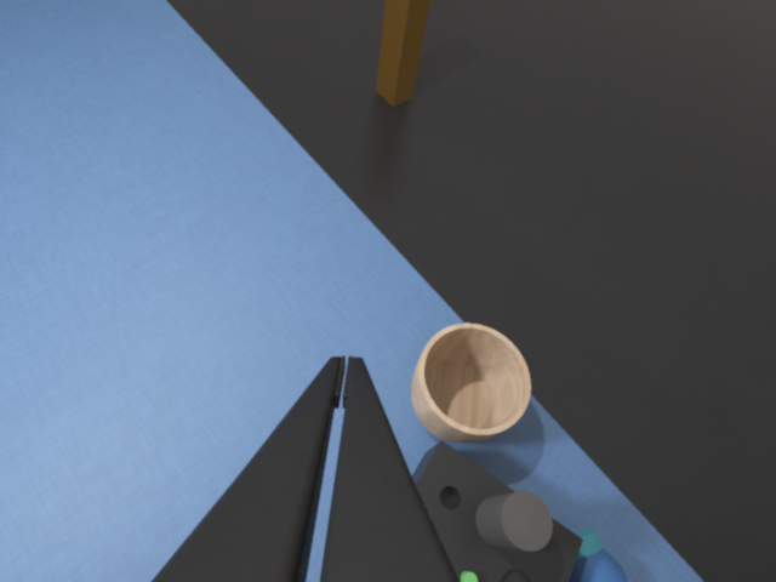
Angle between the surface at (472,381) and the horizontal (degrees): 0 deg
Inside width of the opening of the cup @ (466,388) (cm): 9 centimeters
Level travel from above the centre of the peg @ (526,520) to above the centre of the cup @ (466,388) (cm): 11 centimeters
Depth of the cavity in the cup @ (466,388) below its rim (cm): 7 centimeters
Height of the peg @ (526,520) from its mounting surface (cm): 5 centimeters
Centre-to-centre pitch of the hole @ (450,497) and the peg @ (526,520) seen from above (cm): 4 centimeters
